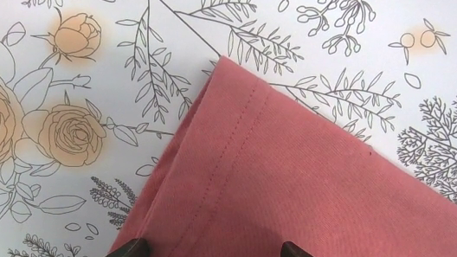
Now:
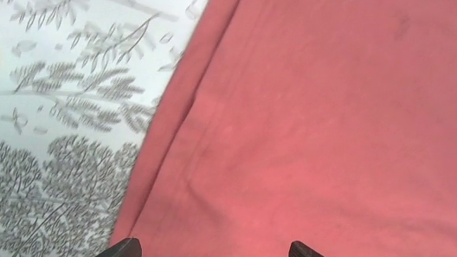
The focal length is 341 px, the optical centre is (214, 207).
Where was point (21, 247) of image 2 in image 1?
out of view
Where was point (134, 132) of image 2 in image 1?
out of view
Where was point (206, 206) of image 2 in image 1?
out of view
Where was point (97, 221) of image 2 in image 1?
out of view
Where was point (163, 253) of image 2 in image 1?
out of view
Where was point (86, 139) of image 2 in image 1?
out of view
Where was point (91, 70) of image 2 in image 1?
out of view
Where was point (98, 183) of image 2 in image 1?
out of view
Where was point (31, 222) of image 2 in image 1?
out of view
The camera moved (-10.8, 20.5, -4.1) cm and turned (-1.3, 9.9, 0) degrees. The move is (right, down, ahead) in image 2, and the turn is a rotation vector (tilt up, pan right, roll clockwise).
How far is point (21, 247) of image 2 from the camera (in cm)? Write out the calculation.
Match in image 1: out of view, so can't triangulate
Depth by eye ≈ 20.2 cm
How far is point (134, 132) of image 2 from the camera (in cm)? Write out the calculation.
Match in image 1: out of view, so can't triangulate
Depth by eye ≈ 20.1 cm
